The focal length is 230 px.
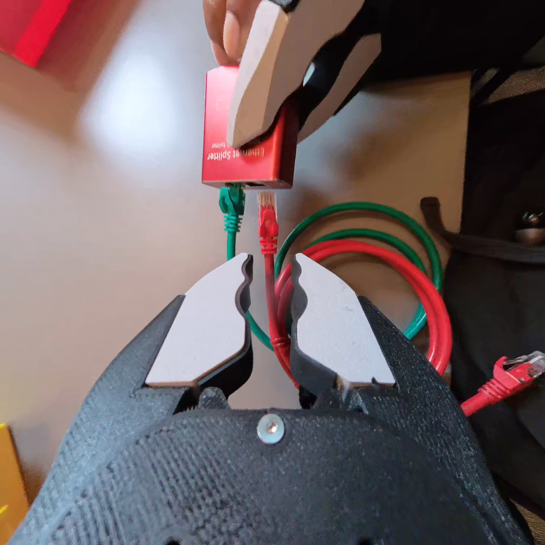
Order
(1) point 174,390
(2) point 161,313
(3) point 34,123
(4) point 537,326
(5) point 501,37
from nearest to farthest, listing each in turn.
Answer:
(1) point 174,390
(2) point 161,313
(4) point 537,326
(5) point 501,37
(3) point 34,123

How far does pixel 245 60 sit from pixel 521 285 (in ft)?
0.630

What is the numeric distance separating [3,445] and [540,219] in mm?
421

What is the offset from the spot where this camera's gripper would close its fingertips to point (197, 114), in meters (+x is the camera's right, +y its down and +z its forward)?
(-0.065, -0.128, 0.053)

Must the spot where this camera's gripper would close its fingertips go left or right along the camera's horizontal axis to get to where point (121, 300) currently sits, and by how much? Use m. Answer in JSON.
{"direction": "left", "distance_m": 0.130}

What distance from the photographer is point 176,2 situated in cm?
20.3

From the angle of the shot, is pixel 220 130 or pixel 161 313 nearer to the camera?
pixel 161 313

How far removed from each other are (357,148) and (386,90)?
52 millimetres

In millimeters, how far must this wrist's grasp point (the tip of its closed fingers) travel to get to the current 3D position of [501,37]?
233

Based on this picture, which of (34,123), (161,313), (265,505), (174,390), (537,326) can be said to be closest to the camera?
(265,505)

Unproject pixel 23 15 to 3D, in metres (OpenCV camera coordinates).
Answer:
(-0.194, -0.200, 0.178)

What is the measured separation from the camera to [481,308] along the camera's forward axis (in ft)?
0.495

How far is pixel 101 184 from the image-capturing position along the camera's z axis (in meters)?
0.203

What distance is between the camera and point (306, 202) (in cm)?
18.7

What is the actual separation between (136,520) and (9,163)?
1.027ft

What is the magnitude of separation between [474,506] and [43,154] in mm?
332

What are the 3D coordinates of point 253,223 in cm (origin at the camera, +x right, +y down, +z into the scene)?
(-1.6, -4.1, 19.0)

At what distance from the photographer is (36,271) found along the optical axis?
0.672 feet

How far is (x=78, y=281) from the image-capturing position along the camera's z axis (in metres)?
0.201

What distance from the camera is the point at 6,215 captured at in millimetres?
209

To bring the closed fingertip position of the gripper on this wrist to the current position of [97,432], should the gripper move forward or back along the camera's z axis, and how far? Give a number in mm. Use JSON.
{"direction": "back", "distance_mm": 92}

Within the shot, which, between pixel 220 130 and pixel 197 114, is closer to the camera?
pixel 220 130

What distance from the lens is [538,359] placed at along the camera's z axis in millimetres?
126

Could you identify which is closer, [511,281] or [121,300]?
[511,281]

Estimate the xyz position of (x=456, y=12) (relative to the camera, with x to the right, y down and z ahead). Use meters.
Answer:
(0.131, -0.185, 0.163)

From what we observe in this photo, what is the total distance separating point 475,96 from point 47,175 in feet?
1.231

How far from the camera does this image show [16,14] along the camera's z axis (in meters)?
0.175
